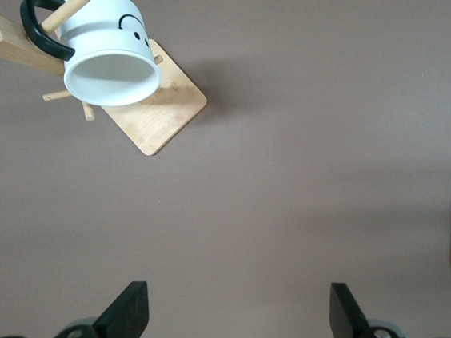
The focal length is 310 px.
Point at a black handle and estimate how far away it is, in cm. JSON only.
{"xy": [29, 3], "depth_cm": 27.8}
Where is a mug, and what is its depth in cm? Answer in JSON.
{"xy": [110, 69], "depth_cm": 34.4}
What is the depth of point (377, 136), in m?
0.570
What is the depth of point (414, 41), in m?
0.548
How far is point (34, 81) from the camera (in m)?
0.599
